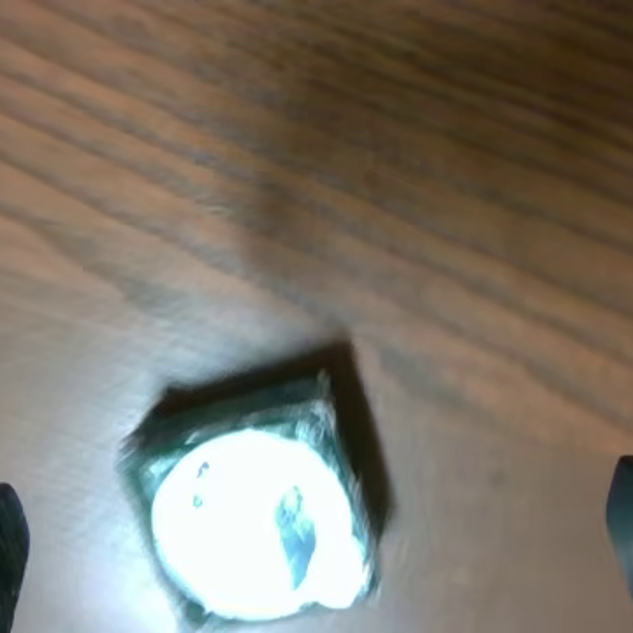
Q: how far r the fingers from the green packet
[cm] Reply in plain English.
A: The gap between the jaw tips and the green packet is about 6.2 centimeters.
